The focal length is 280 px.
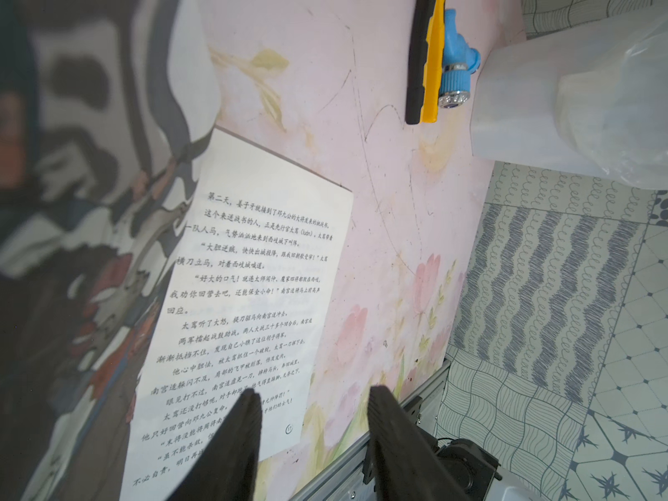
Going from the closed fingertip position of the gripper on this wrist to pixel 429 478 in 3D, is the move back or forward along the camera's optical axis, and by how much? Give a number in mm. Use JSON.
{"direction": "back", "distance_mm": 35}

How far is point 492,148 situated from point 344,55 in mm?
350

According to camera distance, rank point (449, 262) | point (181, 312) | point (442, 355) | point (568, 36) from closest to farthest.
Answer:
point (181, 312), point (568, 36), point (449, 262), point (442, 355)

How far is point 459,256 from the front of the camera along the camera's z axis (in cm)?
56.7

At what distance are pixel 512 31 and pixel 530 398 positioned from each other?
2.220 feet

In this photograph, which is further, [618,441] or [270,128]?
[618,441]

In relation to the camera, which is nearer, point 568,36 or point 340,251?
point 340,251

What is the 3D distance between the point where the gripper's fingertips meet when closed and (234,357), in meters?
0.119

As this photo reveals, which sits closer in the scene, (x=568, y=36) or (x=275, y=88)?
(x=275, y=88)

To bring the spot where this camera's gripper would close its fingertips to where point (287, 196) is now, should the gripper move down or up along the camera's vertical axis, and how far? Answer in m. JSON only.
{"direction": "up", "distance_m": 0.085}

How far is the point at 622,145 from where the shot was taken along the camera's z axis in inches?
13.23

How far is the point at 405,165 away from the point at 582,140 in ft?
0.757

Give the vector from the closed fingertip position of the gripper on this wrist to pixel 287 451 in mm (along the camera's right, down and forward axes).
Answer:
(-40, 130, 171)

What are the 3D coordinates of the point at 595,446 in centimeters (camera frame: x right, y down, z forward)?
(49.6, 35.1, 57.2)

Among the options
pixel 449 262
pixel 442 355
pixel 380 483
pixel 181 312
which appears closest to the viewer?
pixel 380 483

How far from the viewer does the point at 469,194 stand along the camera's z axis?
525 mm

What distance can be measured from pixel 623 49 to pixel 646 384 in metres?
0.536

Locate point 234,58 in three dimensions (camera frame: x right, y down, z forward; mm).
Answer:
(-55, -99, 149)

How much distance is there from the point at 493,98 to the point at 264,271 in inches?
16.78

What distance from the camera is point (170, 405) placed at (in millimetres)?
166

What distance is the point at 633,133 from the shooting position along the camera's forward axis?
0.325 m

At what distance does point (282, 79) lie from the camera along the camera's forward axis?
17.5 centimetres

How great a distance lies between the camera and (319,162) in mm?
215

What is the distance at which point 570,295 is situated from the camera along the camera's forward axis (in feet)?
1.947

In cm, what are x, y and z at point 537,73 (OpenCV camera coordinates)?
(26.5, -21.7, 38.1)

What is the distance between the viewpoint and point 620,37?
12.45 inches

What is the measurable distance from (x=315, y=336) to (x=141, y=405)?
14.0 cm
